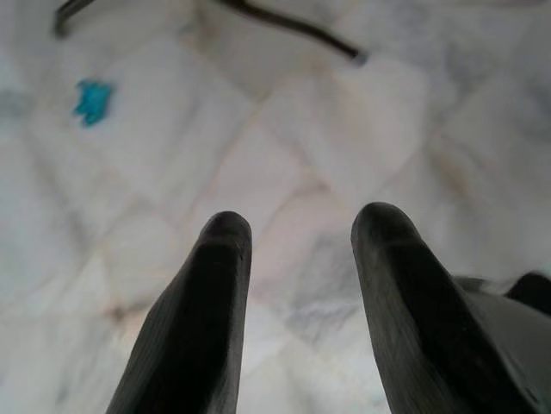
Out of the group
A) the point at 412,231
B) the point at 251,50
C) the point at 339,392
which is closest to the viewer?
the point at 412,231

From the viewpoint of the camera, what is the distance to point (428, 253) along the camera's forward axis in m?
0.078

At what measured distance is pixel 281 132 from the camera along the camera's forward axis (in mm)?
682

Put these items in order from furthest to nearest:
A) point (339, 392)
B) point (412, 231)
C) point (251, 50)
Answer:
point (251, 50), point (339, 392), point (412, 231)

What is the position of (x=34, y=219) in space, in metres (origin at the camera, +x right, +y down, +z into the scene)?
(-0.566, 0.028, 0.811)

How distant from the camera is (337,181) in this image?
652 millimetres

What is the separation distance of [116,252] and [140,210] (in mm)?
104

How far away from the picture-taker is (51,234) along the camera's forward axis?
801 millimetres

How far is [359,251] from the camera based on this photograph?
0.097m

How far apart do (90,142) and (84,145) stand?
0.016m

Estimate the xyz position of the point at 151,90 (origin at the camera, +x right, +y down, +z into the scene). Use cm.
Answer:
(-28.5, -26.4, 79.0)

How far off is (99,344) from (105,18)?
746mm

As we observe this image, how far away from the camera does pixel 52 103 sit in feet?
2.692

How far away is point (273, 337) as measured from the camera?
2.200 feet

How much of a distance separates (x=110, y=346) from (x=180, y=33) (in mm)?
707

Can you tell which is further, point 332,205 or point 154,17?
point 154,17

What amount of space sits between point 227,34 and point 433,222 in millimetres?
580

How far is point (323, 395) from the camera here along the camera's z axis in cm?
65.5

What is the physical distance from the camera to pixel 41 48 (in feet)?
2.730

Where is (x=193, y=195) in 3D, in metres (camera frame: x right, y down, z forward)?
(-0.172, -0.024, 0.720)

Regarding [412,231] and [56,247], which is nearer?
[412,231]

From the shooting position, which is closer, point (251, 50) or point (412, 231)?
point (412, 231)

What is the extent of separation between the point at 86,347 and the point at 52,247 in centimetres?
23.9
